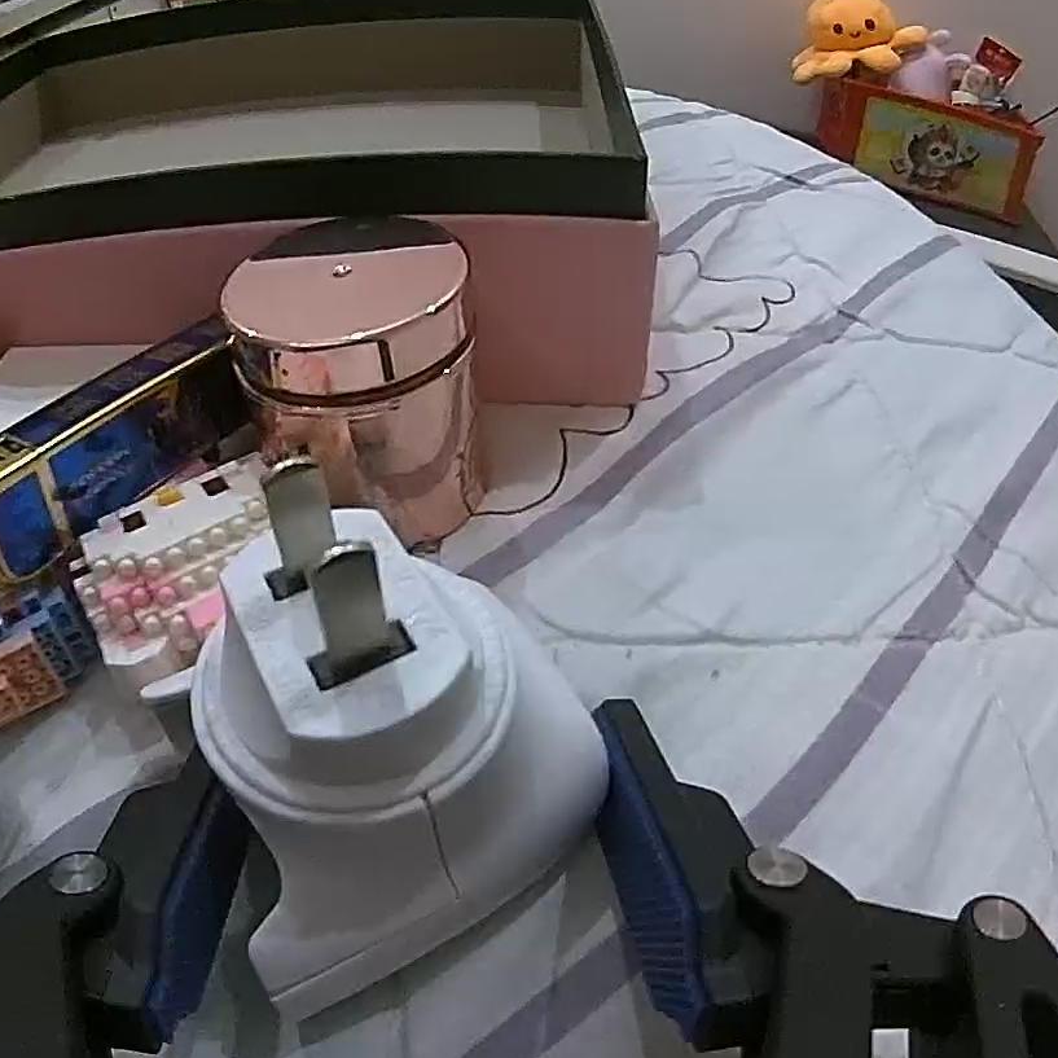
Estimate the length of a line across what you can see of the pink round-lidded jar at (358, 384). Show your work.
True size ≈ 3.9 cm
Endpoints: (246, 392), (472, 376)
Size in the image = √((472 - 246)² + (392 - 376)²) = 227 px
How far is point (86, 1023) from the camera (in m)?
0.063
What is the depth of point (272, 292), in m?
0.134
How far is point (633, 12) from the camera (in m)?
1.064
